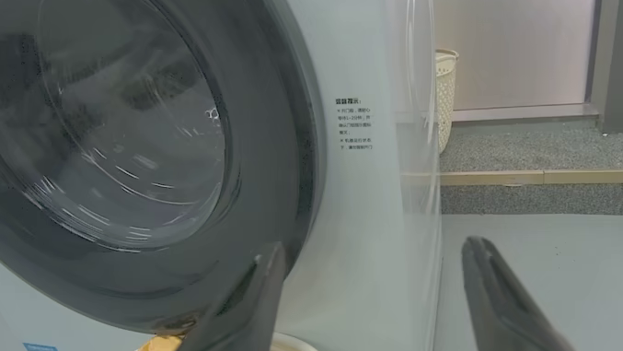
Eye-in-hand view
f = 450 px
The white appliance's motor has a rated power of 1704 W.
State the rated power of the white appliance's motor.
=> 1704 W
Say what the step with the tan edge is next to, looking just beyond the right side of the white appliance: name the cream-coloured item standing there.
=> A woven-looking basket
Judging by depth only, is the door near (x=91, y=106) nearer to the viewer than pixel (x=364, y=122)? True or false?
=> false
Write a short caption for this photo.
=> Gripper facing a front-loading laundry machine
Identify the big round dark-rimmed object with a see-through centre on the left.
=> It is the round glass door of a front-loading washing machine.
